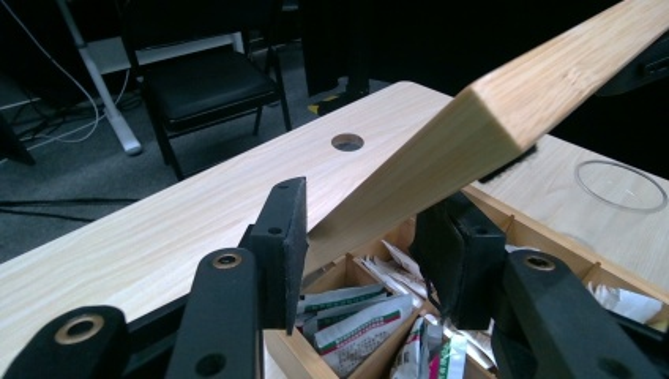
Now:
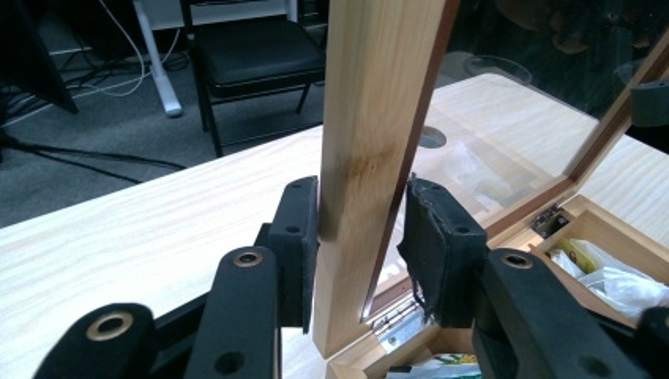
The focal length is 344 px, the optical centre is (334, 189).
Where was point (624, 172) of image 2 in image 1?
hidden
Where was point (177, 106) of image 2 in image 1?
[136, 144]
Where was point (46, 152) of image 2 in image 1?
[6, 207]
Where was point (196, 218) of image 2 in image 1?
[160, 235]
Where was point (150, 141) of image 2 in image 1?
[113, 181]
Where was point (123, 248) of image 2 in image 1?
[101, 266]
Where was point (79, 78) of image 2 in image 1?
[32, 129]
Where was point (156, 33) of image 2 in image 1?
[106, 77]
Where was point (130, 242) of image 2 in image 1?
[106, 261]
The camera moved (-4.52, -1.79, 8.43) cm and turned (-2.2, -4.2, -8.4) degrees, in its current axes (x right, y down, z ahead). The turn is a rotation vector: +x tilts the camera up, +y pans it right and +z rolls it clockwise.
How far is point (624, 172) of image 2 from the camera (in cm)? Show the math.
In image 1: hidden, so can't triangulate
Depth ~ 39.8 cm
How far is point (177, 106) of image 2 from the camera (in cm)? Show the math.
In image 1: (136, 144)
Lens distortion: small
Corrected for the turn = (136, 144) rotated by (2.2, 4.2, 8.4) degrees = (176, 107)
Parallax in x = 176 - 177 = -1 px, too small to triangulate
Depth ~ 149.0 cm
